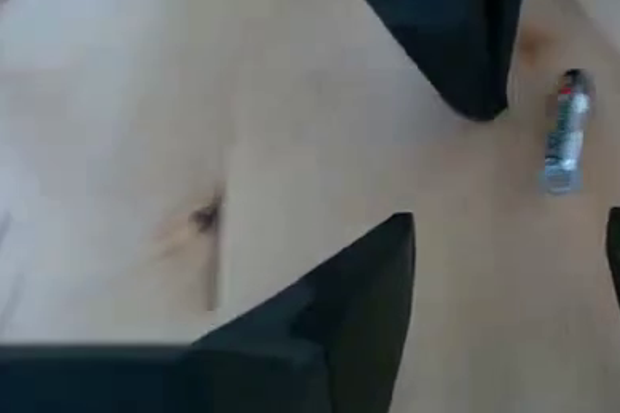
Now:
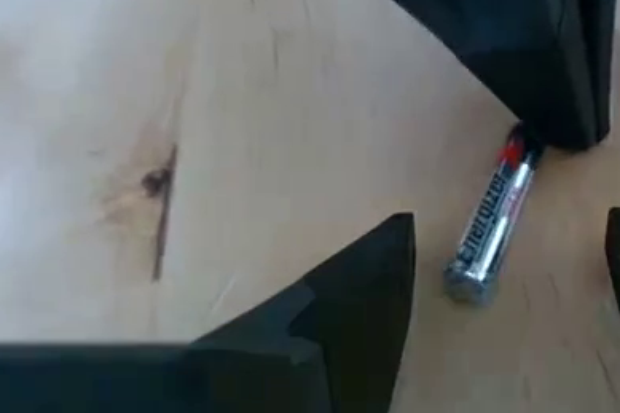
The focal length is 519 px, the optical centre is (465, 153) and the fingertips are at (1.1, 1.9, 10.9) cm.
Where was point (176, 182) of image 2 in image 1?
[226, 217]
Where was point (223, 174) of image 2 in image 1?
[270, 209]
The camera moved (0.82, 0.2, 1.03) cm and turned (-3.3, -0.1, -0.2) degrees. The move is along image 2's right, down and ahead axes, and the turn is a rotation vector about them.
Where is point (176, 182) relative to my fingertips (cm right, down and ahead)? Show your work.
Same point in image 1: (226, 217)
Lens distortion: small
Without the rotation = (226, 217) rotated by (3.3, 0.1, 0.2) degrees = (228, 186)
Disparity in x = 228 - 176 = 52 px
Pixels from centre = 228 - 465 = -237 px
Depth = (focal length * move right - pixels from centre * move ahead) / disparity = (519 * 0.82 - (-237) * 1.03) / 52 = (425.58 - (-244.11)) / 52 = 669.69 / 52 = 12.9 cm
Right of the camera = (x - centre x) * depth / focal length = (176 - 465) * 12.9 / 519 = -7.2 cm
Down from the camera = (y - centre y) * depth / focal length = (182 - 153) * 12.9 / 519 = 0.7 cm
From the fingertips = (right, down, depth) - fingertips = (-7.2, 0.7, 12.9) - (1.1, 1.9, 10.9) = (-8.3, -1.2, 2.0) cm
If I closed now, would that point be between the fingertips? no
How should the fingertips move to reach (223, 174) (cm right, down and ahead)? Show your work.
Same point in image 1: (270, 209)
Lens distortion: small
Without the rotation = (270, 209) rotated by (3.3, 0.1, 0.2) degrees = (272, 178)
Disparity in x = 272 - 223 = 49 px
Pixels from centre = 272 - 465 = -193 px
Depth = (focal length * move right - pixels from centre * move ahead) / disparity = (519 * 0.82 - (-193) * 1.03) / 49 = (425.58 - (-198.79)) / 49 = 624.37 / 49 = 12.7 cm
Right of the camera = (x - centre x) * depth / focal length = (223 - 465) * 12.7 / 519 = -5.9 cm
Down from the camera = (y - centre y) * depth / focal length = (174 - 153) * 12.7 / 519 = 0.5 cm
From the fingertips = (right, down, depth) - fingertips = (-5.9, 0.5, 12.7) - (1.1, 1.9, 10.9) = (-7.0, -1.4, 1.8) cm
If I closed now, would that point be between the fingertips? no
